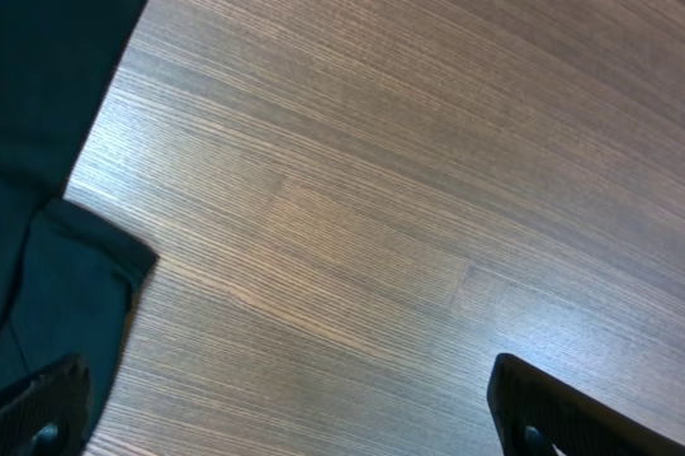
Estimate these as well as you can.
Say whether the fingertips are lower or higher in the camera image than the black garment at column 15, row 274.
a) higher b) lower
b) lower
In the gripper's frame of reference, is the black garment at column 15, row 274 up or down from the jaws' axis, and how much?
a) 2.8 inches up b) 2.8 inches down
b) 2.8 inches down
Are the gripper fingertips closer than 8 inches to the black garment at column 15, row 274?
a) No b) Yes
a) No
